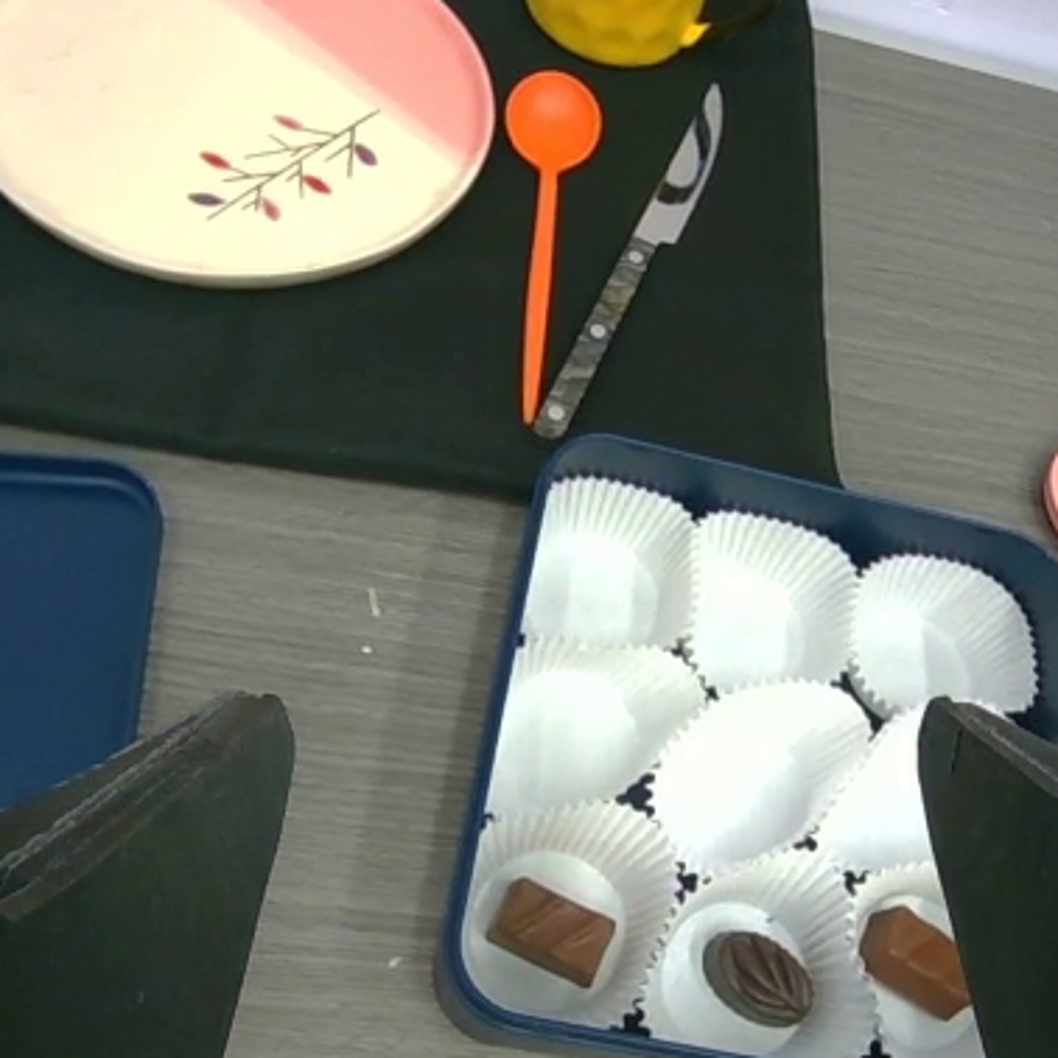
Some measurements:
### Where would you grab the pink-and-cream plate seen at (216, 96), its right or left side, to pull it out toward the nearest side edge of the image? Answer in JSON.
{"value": "left"}

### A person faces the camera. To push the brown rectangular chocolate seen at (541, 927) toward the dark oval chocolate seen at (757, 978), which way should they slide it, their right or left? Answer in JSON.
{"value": "left"}

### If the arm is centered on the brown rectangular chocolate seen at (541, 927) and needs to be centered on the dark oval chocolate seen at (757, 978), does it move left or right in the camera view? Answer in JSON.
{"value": "right"}

